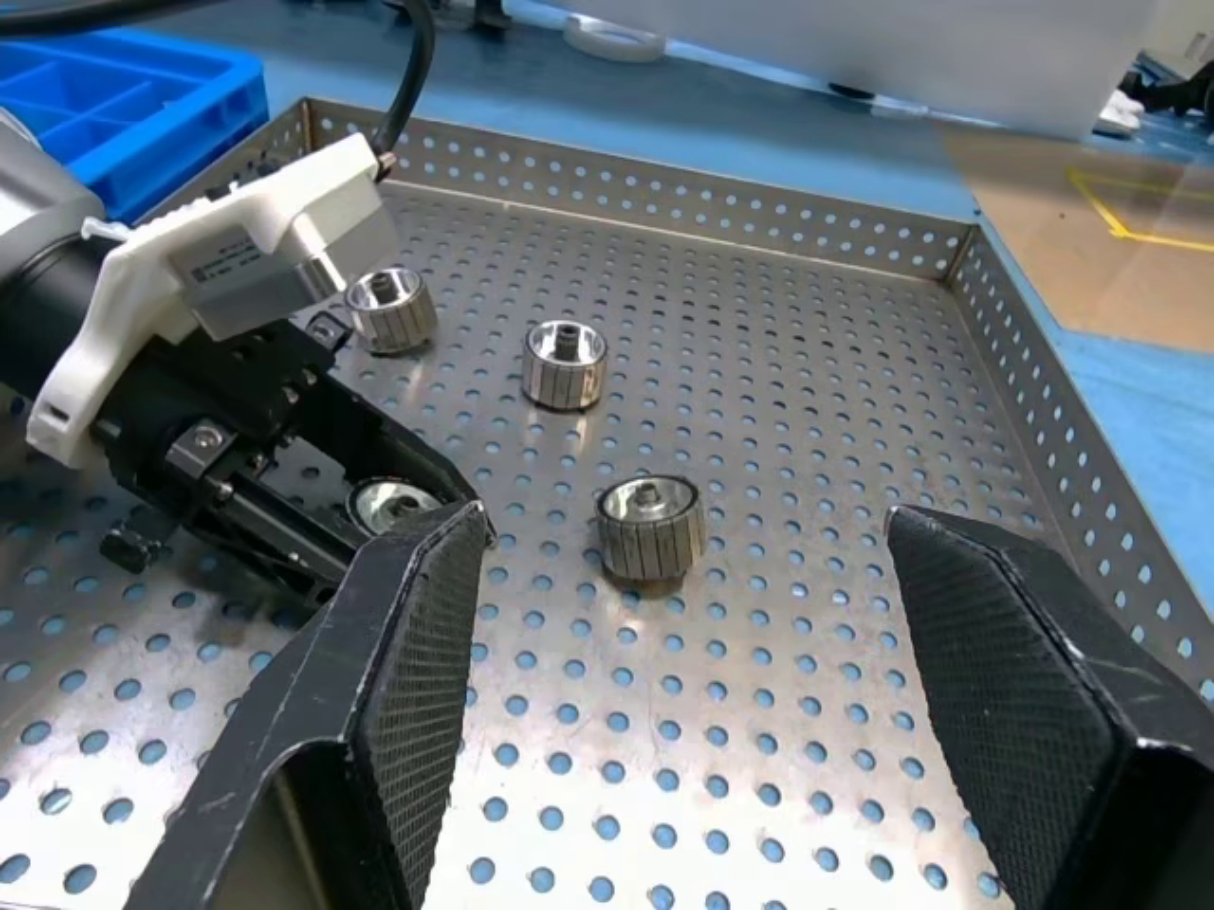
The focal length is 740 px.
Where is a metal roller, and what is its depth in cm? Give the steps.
Position in the image: (651, 516)
Edge pixels: (598, 527), (704, 527)
Size in pixels = 704 - 598 = 106 px
Physical size ≈ 3.6 cm
Distance = focal length × physical size / size in pixels = 740 × 3.6 / 106 = 25.1 cm
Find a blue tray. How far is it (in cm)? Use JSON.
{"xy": [137, 93], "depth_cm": 40.6}
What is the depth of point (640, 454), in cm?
30.3
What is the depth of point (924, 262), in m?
0.454
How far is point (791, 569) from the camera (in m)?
0.269
